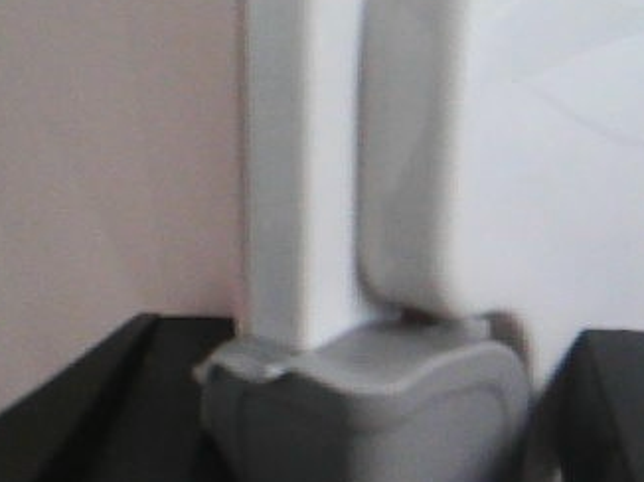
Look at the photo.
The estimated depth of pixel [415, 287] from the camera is 9.5 cm.
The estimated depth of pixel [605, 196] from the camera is 11.5 cm.
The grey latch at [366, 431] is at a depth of 8.5 cm.
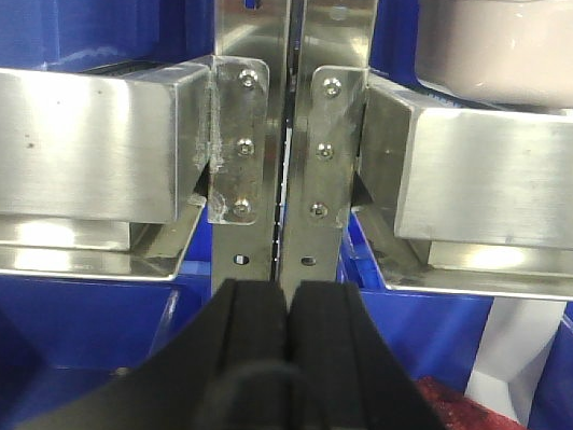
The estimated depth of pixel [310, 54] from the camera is 35.8 cm.
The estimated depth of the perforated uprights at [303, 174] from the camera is 38.8 cm.
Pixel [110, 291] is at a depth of 82.8 cm.
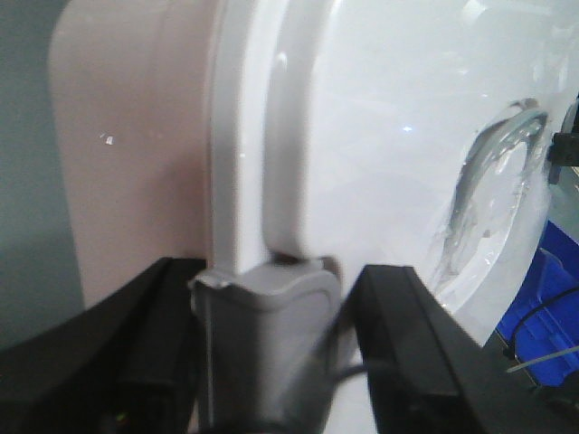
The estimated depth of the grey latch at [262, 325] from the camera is 8.8 cm.
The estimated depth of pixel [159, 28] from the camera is 9.8 cm.
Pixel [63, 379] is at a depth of 6.4 cm.
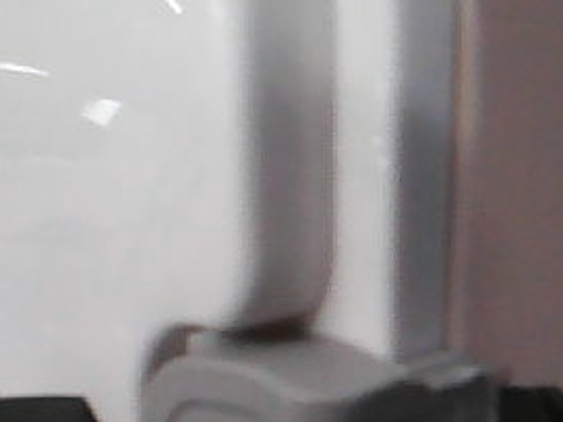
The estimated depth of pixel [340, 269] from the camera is 10.0 cm.
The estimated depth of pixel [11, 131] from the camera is 11.8 cm.
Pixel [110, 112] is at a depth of 10.6 cm.
